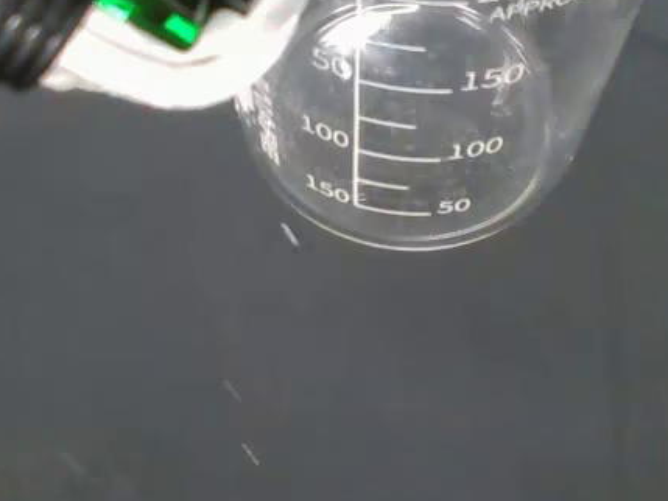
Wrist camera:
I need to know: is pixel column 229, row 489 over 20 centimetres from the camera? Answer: Yes.
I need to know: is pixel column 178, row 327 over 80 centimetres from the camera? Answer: No.
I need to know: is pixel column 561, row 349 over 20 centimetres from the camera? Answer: Yes.
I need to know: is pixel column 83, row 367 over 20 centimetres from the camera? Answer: Yes.
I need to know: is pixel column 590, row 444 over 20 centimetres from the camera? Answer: Yes.
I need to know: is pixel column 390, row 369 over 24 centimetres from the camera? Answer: Yes.
